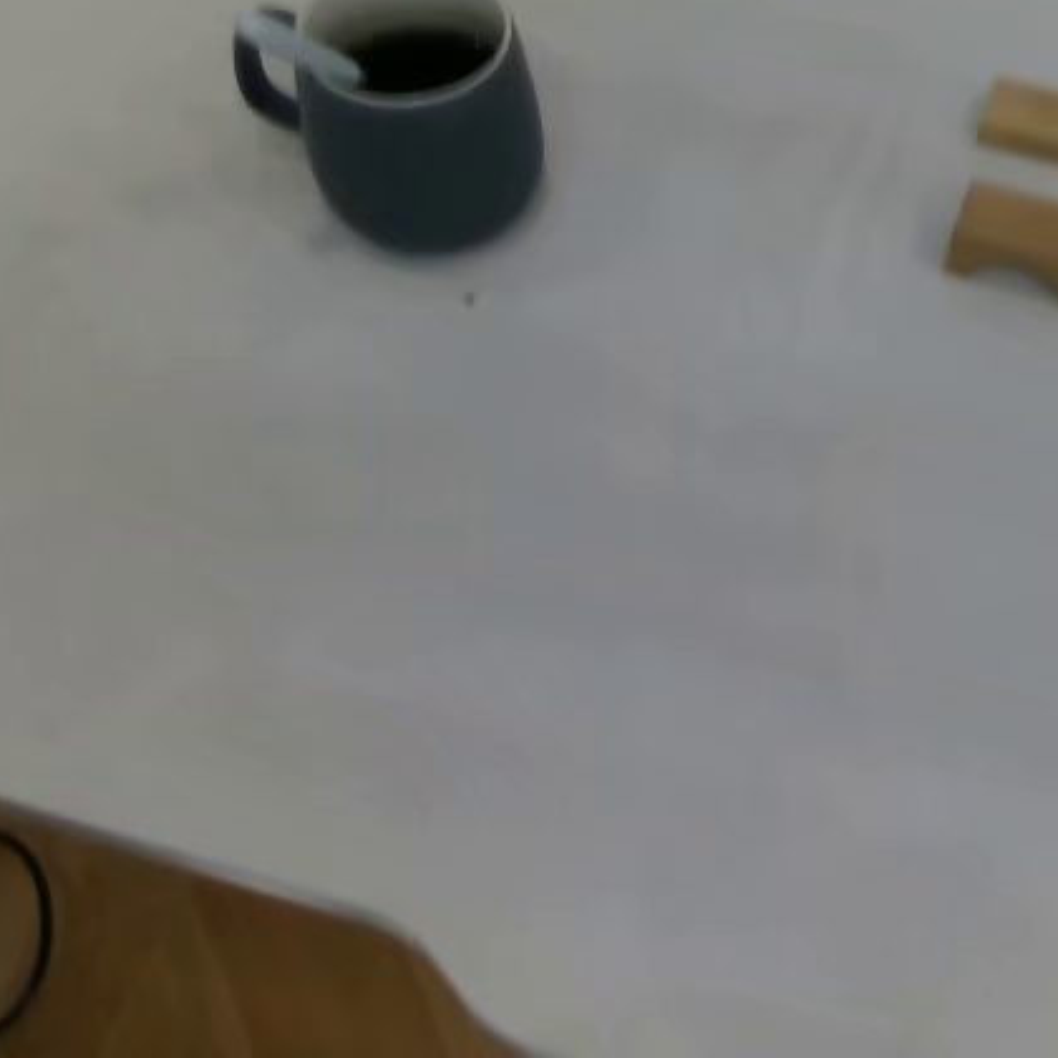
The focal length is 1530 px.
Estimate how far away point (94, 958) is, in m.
1.283
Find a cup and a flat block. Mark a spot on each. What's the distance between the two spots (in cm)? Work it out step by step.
Cup: at (421, 154), depth ≈ 57.6 cm
Flat block: at (1054, 122), depth ≈ 67.0 cm
Offset in the image plane ≈ 25.9 cm
Depth offset = 67.0 − 57.6 = 9.4 cm
Straight-line distance = √(offset in the image plane² + depth offset²) = √(25.9² + 9.4²) = 27.6 cm
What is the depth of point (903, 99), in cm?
68.6
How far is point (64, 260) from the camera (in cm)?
61.8
